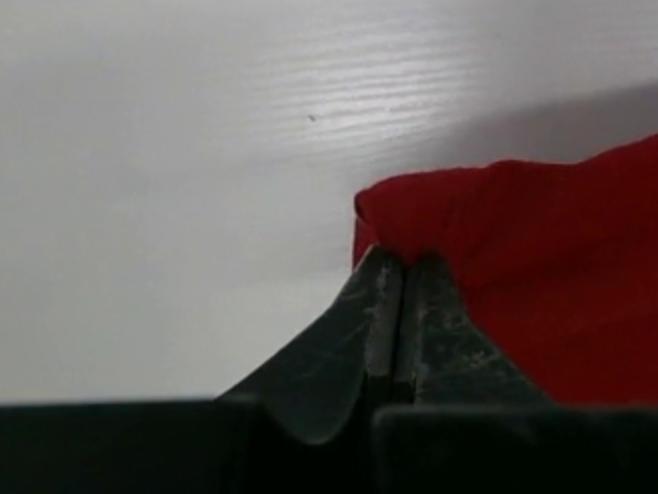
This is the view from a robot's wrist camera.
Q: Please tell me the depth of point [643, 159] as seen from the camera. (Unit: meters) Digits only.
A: 0.217
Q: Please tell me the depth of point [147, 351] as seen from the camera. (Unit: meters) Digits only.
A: 0.290
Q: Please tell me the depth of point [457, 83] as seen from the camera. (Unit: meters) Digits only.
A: 0.247
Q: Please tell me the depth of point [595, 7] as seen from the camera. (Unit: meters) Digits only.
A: 0.233
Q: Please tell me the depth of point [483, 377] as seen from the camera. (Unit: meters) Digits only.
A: 0.085
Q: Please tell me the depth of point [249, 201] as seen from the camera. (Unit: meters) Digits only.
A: 0.271
